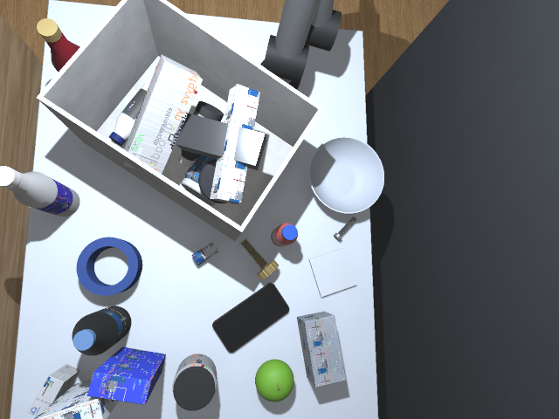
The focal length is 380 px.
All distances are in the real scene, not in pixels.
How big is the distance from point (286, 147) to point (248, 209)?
168 millimetres

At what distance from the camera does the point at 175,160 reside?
82.9 centimetres

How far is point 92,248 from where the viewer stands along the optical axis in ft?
2.40

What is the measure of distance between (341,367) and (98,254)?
535mm

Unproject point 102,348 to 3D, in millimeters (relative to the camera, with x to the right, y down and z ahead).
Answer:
(-292, 230, 632)

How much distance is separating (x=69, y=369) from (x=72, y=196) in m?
0.33

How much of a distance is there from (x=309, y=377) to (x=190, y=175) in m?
0.47

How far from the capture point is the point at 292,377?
29.54 inches

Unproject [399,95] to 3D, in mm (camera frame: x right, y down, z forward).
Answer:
(343, -325, 1091)

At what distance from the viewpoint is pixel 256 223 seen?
840mm

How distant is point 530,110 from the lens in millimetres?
632

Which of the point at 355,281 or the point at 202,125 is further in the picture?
the point at 355,281

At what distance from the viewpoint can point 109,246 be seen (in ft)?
2.46

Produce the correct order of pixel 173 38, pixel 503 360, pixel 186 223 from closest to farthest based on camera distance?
pixel 503 360
pixel 173 38
pixel 186 223

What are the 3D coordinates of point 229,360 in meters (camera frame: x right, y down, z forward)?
(-0.104, 0.313, 0.789)

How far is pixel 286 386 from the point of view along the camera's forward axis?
0.73 metres

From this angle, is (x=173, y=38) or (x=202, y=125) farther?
(x=173, y=38)

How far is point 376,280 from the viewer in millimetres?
1219

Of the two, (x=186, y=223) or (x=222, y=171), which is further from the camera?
(x=186, y=223)

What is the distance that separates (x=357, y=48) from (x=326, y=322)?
65.9 centimetres

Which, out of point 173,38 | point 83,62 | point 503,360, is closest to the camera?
point 83,62

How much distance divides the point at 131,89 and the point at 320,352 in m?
0.68

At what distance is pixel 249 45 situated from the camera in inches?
35.41
